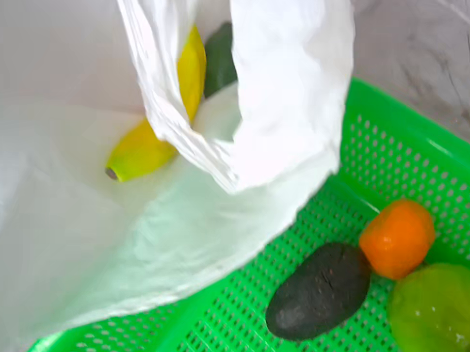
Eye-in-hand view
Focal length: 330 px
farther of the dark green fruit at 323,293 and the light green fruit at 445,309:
the dark green fruit
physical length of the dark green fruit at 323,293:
3.5 inches
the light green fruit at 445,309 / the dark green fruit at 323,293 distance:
3.2 inches
